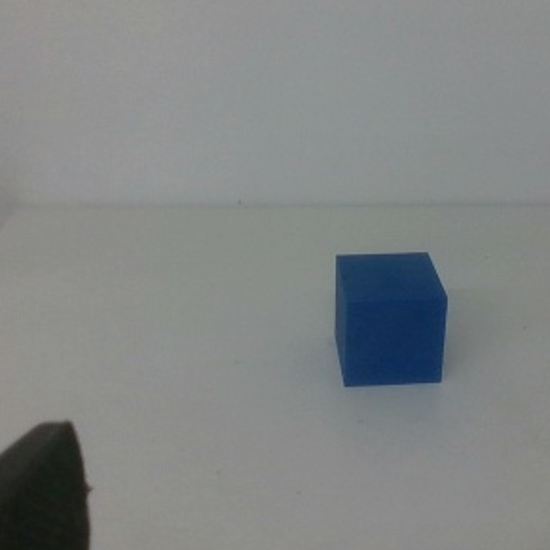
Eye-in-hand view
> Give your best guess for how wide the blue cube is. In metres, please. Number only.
0.054
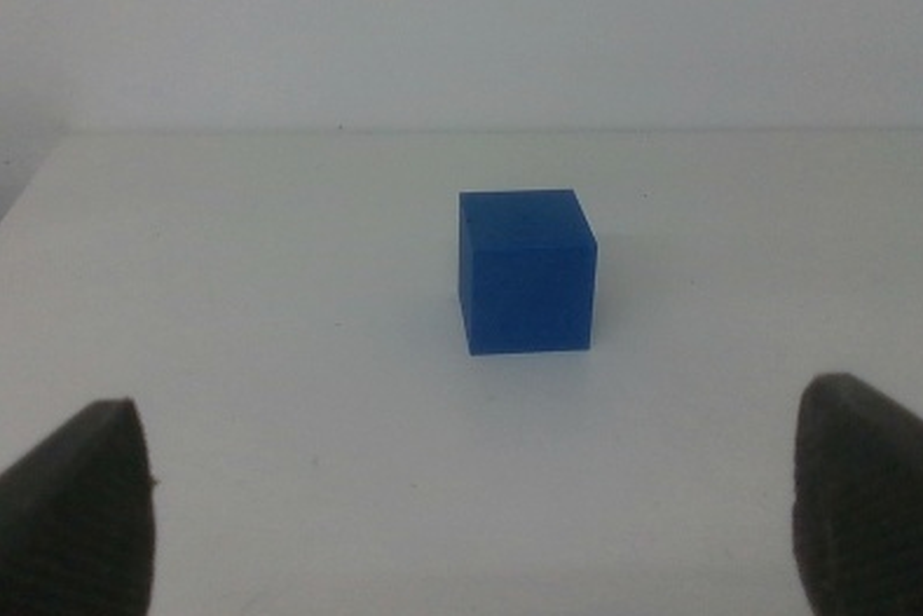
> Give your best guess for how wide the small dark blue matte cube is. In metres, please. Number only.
0.054
